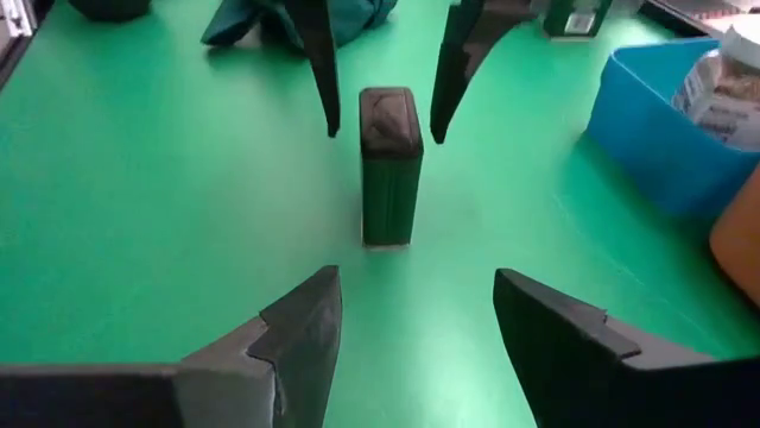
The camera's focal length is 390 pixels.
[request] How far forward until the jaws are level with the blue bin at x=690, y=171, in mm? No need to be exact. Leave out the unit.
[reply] 148
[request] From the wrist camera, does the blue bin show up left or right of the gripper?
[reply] right
